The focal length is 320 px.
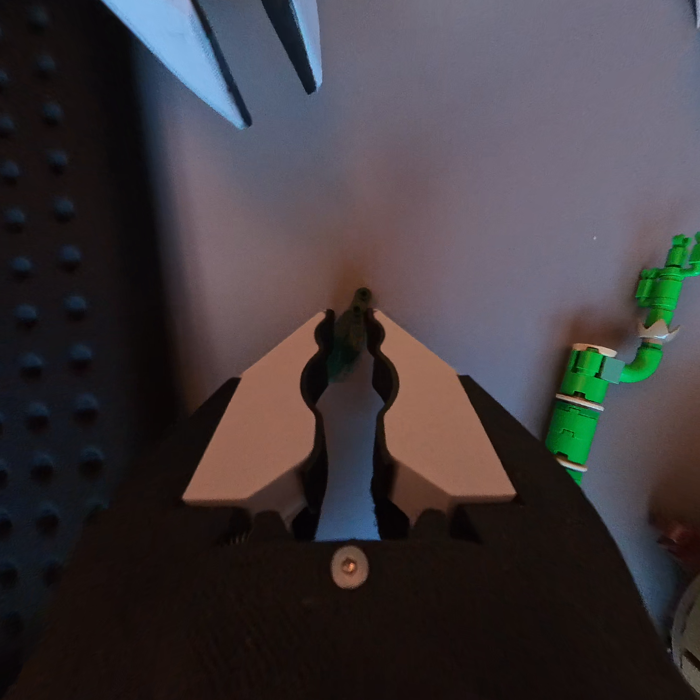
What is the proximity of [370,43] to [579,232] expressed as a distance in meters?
0.14

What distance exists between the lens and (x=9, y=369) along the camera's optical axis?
0.14 m

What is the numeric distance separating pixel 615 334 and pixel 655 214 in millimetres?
59

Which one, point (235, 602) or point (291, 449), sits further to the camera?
point (291, 449)

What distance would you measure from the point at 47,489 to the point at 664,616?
0.28m

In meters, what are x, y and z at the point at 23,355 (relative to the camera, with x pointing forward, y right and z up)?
(0.144, -0.142, -0.002)

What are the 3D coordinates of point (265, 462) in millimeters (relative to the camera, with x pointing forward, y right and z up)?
(72, -18, -24)

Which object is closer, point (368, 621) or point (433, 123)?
point (368, 621)

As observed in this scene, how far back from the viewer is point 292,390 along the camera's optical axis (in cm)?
9.0

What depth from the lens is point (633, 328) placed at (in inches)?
5.80

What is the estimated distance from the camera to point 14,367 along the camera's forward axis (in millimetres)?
144

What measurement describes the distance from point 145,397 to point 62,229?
0.268 feet

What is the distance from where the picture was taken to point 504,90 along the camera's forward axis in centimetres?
15.0

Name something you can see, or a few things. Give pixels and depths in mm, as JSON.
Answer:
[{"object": "green bamboo stalk", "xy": [584, 394], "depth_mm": 135}, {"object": "black studded mat", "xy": [30, 289], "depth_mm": 144}]

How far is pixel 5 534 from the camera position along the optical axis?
0.14 meters

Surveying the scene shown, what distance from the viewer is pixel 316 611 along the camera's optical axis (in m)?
0.05

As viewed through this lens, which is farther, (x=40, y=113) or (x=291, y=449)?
(x=40, y=113)

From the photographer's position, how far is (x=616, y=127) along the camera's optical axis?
147 mm
